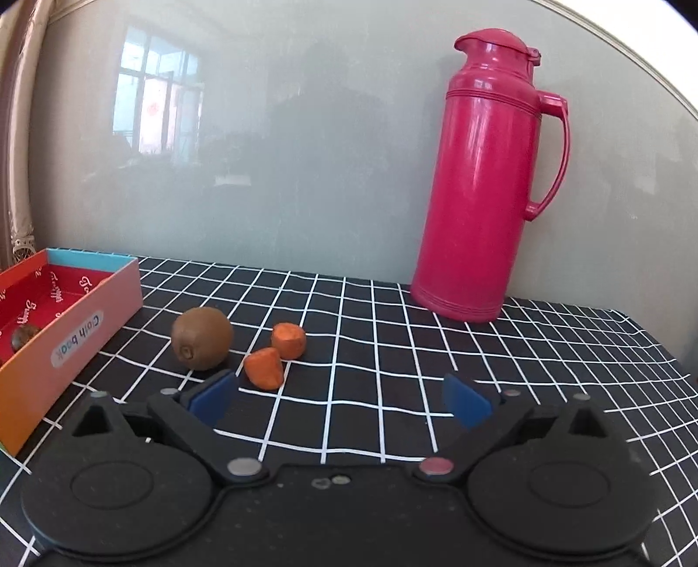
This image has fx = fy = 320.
- further back: the kiwi at (202,338) or the spot at pixel (457,308): the spot at pixel (457,308)
- farthest of the spot at pixel (77,289) and the checked tablecloth at (393,393): the spot at pixel (77,289)
- depth at the spot at pixel (70,338): 19.8cm
- depth order the spot at pixel (453,120) vs the spot at pixel (239,132) - farther: the spot at pixel (239,132)
